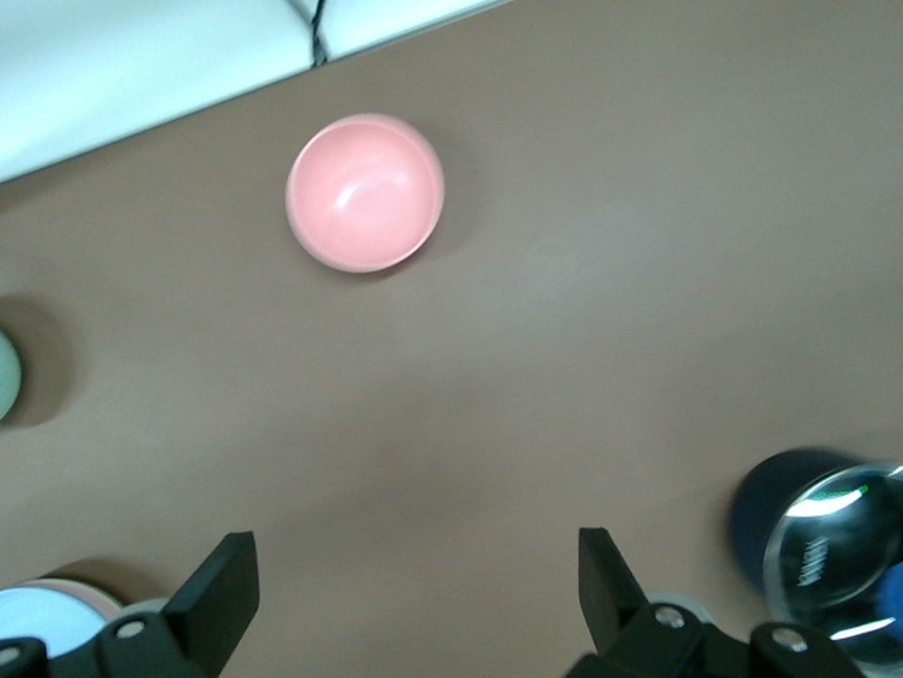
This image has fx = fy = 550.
How distant is the pink plate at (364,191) from the gripper fingertips? Report lengths in inches. Tell me briefly.
Close to 17in.
